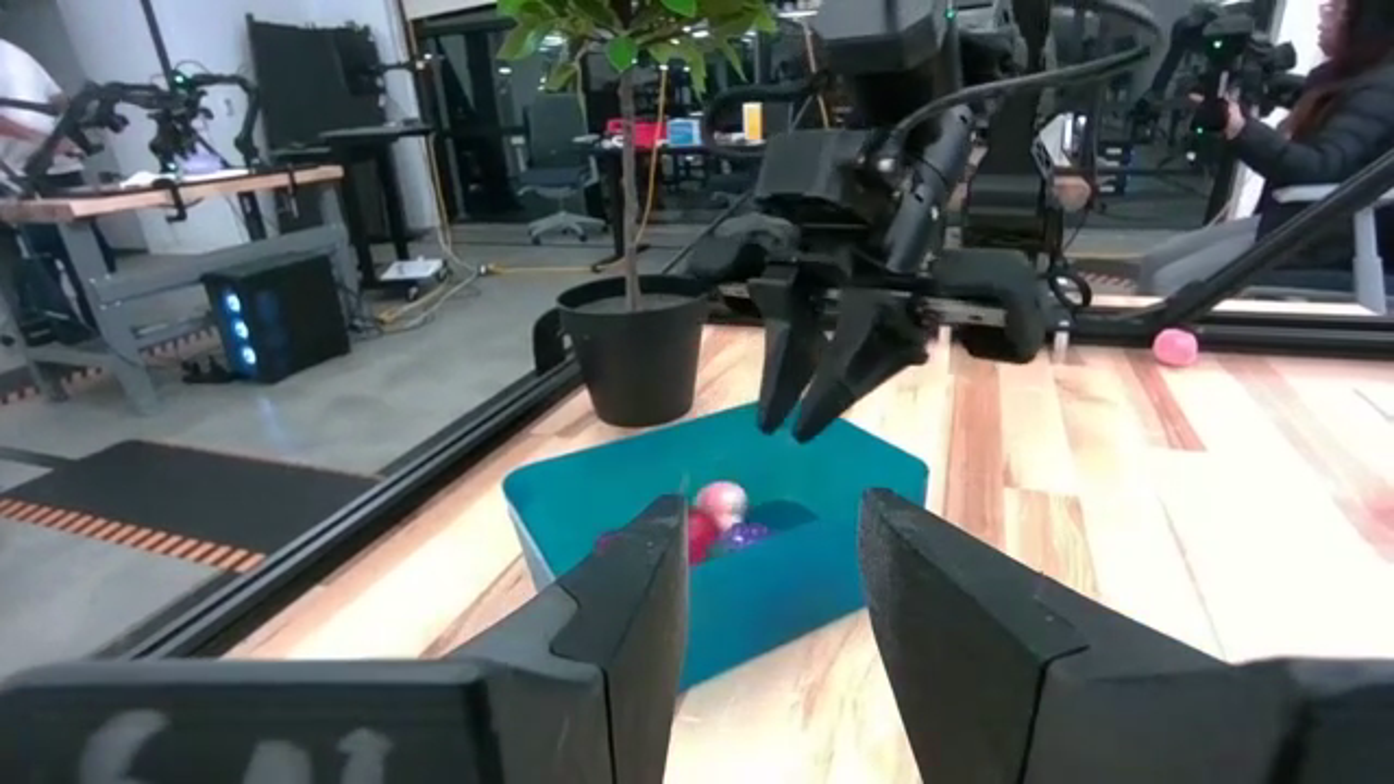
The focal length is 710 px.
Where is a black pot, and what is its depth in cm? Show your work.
Location: (634, 351)
Edges: (571, 350), (698, 350)
Span in pixels = 698 - 571 = 127 px
Physical span ~ 9.9 cm
Depth = focal length * physical span / span in pixels = 710 * 9.9 / 127 = 55.3 cm
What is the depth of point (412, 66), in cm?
434.8
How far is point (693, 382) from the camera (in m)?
0.589
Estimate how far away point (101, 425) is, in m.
2.833
